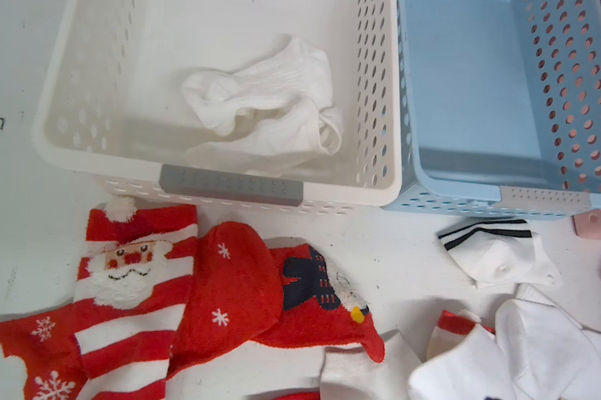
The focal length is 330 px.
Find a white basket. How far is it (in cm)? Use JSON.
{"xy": [175, 8], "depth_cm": 29.7}
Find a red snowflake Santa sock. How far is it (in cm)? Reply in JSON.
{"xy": [135, 273], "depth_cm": 21.5}
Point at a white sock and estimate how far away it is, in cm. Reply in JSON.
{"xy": [293, 76], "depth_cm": 27.3}
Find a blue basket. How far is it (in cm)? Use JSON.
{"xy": [520, 135], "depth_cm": 35.7}
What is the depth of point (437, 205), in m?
0.279
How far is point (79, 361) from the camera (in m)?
0.208
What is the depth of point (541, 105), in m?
0.360
